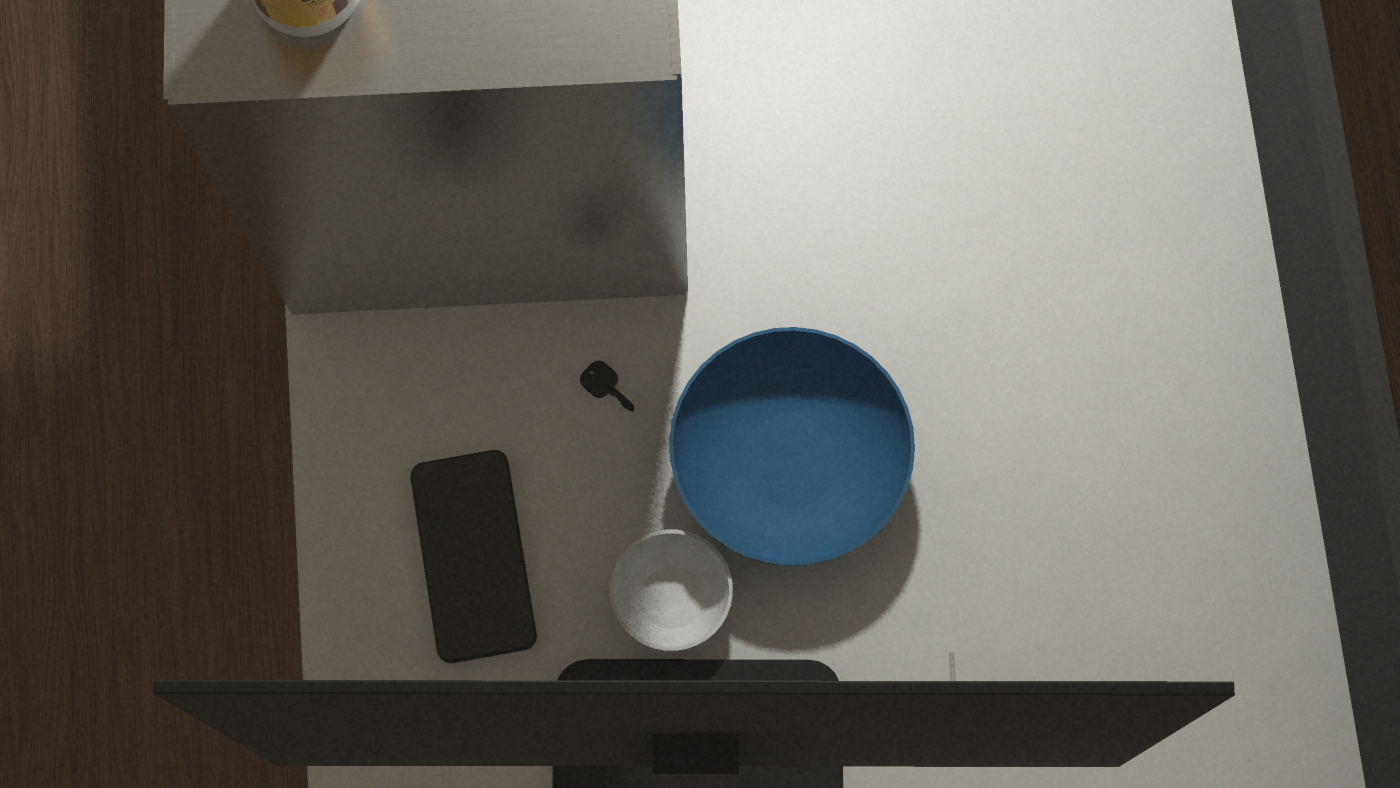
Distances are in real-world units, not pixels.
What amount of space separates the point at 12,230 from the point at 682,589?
1093 millimetres

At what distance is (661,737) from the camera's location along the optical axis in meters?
1.45

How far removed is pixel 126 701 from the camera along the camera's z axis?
2353 millimetres

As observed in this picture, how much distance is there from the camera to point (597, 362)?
1.81m

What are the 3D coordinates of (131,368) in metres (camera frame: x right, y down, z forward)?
(-0.614, -0.028, 2.449)

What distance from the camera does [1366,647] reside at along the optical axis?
5.533 feet

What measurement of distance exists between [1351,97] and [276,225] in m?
1.38

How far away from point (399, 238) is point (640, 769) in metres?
0.44

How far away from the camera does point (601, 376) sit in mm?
1806

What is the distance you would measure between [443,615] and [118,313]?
2.871 ft

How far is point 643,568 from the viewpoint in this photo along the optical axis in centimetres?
175.8

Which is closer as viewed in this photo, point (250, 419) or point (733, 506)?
point (733, 506)

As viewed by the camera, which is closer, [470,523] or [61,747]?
[470,523]

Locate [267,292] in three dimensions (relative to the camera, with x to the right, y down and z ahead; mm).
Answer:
(-471, -111, 2471)

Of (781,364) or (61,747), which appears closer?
(781,364)

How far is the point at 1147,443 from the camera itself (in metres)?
1.79

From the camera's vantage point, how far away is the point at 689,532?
1737mm

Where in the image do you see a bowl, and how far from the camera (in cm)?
(671, 590), 175.9 cm
